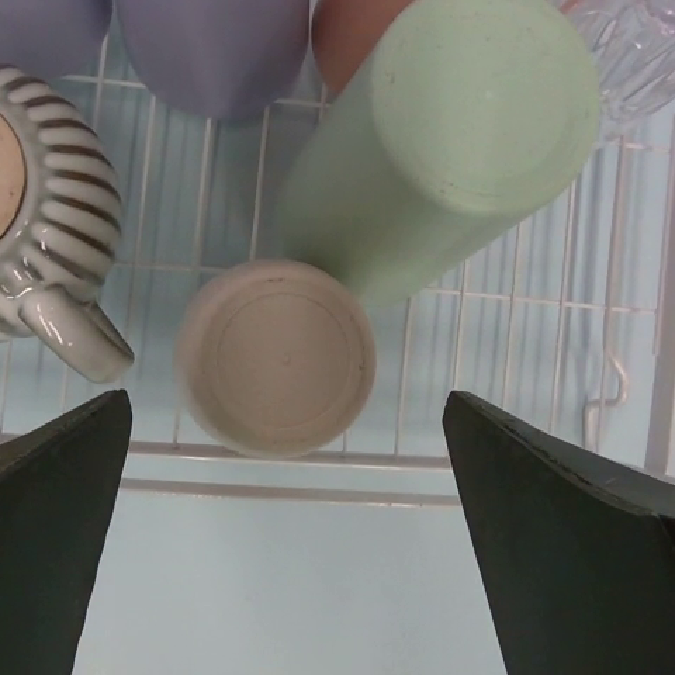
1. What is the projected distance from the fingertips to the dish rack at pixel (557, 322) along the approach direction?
124 mm forward.
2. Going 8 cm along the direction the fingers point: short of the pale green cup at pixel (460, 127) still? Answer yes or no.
no
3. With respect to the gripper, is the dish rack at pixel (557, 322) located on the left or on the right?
I'm going with right.
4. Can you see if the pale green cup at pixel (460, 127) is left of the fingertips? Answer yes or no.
no
